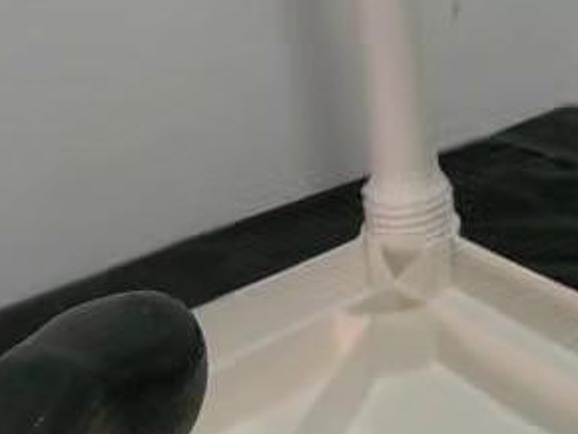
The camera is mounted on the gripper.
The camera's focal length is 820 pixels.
- From the camera, how far is the surface at 517,269? Use cm.
= 36.4
- Say the depth of the surface at 301,176. Use cm.
= 54.7
- the depth at the surface at 389,82? Use cm.
= 37.3
- Give me the range from the camera to the surface at 116,273. Use cm.
= 50.5
- Tell me the distance between the surface at 389,82 and the surface at 78,319. Use cm.
= 30.3
- How far is the surface at 186,343 located from the surface at 551,323? Use cm.
= 28.6
- Of the surface at 78,319 and the surface at 551,323, is the latter farther from the camera? Reply YES or NO.
= YES
- depth of the surface at 186,343
Use cm.
= 9.3
